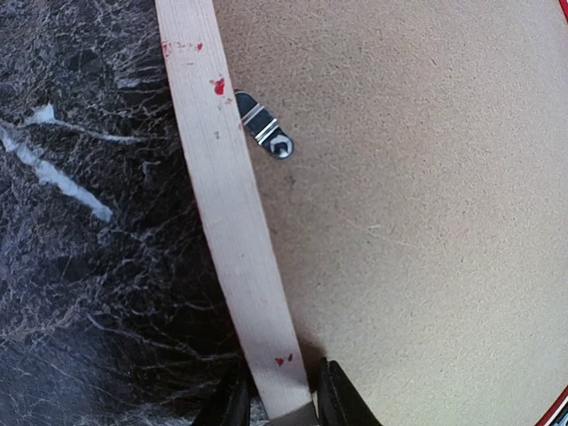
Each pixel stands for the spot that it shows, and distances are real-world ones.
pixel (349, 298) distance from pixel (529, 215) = 0.113 m.
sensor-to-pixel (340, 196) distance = 0.095 m.
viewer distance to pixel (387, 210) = 0.099 m.
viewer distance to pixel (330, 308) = 0.097 m.
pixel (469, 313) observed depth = 0.114 m.
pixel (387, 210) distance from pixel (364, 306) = 0.034 m.
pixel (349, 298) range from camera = 0.098 m.
